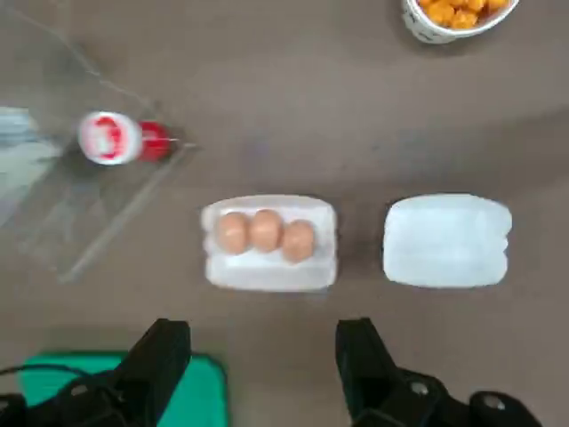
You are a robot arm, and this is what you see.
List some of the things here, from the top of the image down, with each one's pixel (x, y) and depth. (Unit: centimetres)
1. orange snack ball: [463, 19]; 36.9 cm
2. white patterned bowl: [415, 20]; 37.3 cm
3. clear plastic bag: [59, 208]; 51.1 cm
4. brown egg: [266, 227]; 44.9 cm
5. brown egg: [232, 229]; 45.4 cm
6. white carton lid: [439, 240]; 43.3 cm
7. brown egg: [298, 243]; 44.1 cm
8. white egg carton: [252, 269]; 48.2 cm
9. green plastic tray: [198, 399]; 53.4 cm

